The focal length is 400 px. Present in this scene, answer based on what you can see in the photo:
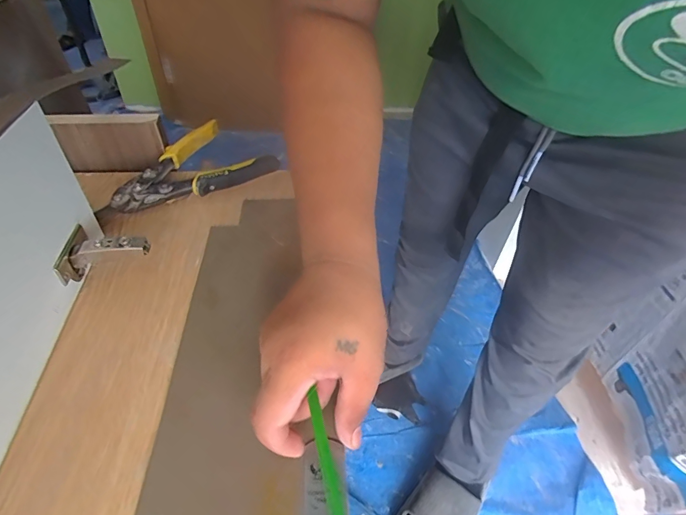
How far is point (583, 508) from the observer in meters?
0.83

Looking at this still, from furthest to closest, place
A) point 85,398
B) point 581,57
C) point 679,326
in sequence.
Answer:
point 679,326 → point 85,398 → point 581,57

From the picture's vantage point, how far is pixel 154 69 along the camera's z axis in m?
1.65

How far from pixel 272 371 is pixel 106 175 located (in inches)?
16.53

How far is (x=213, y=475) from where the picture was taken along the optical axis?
266mm

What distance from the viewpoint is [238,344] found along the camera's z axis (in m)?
0.33

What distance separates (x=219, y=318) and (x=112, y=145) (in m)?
0.31

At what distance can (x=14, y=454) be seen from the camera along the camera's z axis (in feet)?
0.86

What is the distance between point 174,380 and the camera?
308 mm

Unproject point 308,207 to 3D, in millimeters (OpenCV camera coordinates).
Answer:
(-27, -38, 300)

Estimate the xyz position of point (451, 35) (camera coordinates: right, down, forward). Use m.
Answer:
(0.129, -0.268, 0.498)

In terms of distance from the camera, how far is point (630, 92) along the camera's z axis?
0.869ft

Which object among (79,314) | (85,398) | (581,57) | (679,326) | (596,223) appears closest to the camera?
(581,57)

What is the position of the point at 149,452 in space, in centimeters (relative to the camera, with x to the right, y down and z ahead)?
(-13.7, 13.8, 27.0)

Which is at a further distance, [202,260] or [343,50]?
[202,260]

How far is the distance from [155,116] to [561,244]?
1.702 ft

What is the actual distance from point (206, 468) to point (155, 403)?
0.07 metres

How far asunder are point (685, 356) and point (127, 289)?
0.91 m

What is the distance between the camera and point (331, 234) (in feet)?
0.95

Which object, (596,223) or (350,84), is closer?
(350,84)

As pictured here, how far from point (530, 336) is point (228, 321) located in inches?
16.68

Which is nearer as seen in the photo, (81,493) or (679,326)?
(81,493)

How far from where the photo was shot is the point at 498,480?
86.1 centimetres
